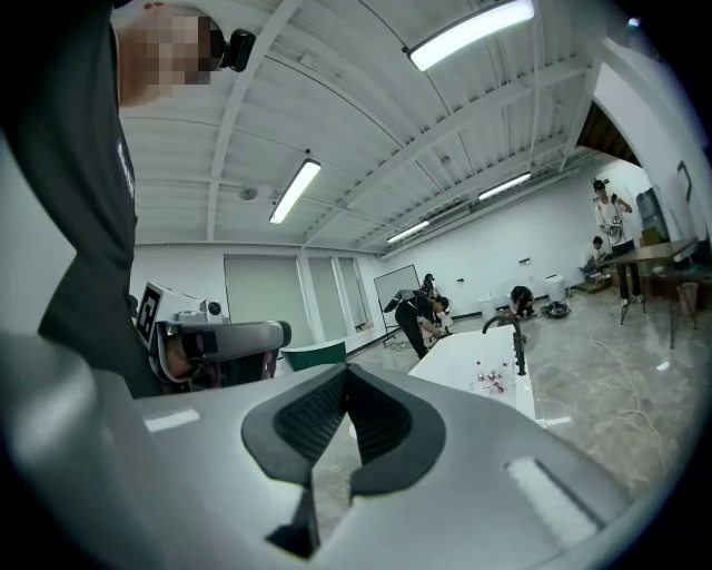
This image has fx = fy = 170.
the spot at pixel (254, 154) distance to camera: 1.43 metres
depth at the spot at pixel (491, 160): 2.16 metres
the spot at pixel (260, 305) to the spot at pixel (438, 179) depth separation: 0.45 metres
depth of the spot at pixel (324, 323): 3.95 metres
